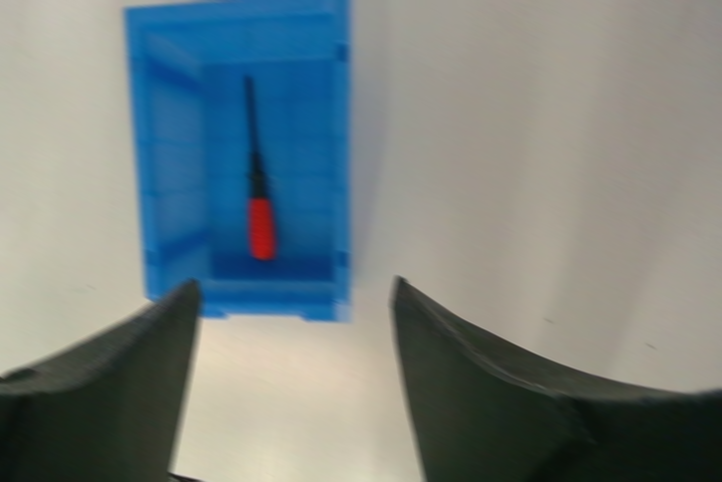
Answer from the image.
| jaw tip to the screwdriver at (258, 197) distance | 10.2 in |
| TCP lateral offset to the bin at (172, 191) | 4.0 in left |
